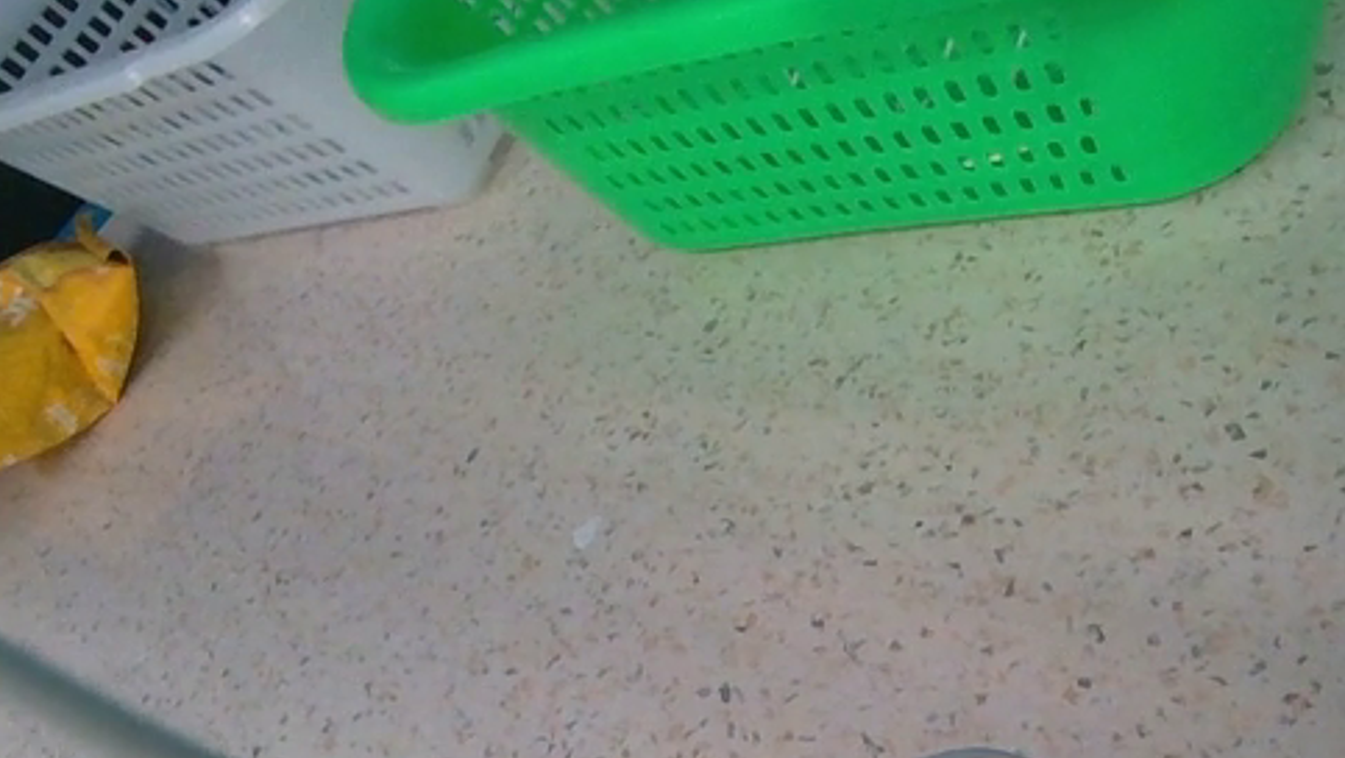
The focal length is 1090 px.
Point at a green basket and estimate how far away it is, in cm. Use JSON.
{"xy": [1090, 45], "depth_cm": 20.7}
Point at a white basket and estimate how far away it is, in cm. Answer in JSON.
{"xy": [154, 59], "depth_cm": 31.9}
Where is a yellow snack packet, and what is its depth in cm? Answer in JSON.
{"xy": [37, 344], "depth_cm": 43.2}
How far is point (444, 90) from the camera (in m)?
0.243
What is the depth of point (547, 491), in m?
0.309
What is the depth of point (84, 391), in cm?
44.8
